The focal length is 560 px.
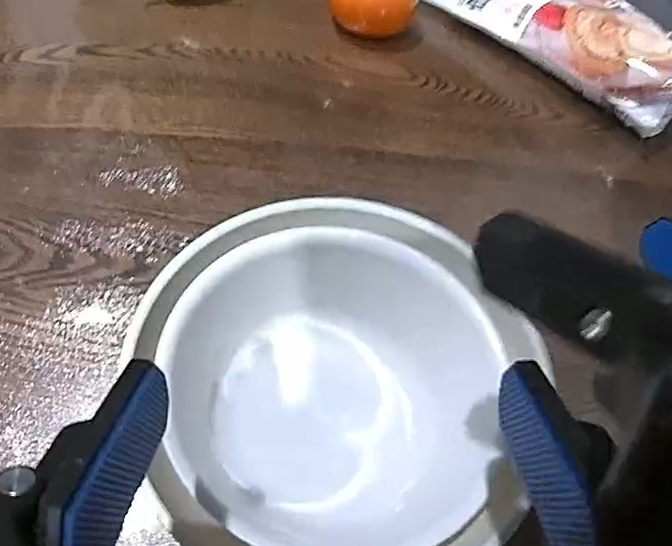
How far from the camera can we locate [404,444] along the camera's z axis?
18.6 centimetres

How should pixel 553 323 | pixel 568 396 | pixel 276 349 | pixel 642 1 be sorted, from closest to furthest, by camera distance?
1. pixel 553 323
2. pixel 276 349
3. pixel 568 396
4. pixel 642 1

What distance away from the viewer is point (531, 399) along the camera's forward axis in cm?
10.5

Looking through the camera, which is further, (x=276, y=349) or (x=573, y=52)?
(x=573, y=52)

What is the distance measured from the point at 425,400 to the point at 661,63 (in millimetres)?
269

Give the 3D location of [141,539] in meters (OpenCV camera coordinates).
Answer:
(-0.072, 0.100, 0.181)

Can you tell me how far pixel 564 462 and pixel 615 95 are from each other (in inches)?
11.85

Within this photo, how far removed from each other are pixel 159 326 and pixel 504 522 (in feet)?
0.40

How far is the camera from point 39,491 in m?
0.08

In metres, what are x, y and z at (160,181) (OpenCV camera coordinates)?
(-0.087, -0.044, 0.263)

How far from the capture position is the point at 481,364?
18.2 centimetres

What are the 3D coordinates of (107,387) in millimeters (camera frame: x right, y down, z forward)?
(-92, 48, 208)

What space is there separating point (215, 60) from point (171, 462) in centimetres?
24.5

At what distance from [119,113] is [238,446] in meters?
0.20

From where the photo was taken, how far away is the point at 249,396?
0.616ft

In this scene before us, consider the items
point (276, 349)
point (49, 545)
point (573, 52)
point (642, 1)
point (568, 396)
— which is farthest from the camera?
point (642, 1)

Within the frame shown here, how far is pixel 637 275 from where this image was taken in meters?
0.08

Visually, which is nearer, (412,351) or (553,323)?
(553,323)

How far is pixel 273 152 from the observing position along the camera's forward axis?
0.28m

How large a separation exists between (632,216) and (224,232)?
0.795 feet

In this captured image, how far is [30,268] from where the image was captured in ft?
0.75

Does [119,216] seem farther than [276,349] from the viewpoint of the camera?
Yes

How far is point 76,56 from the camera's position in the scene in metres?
0.30
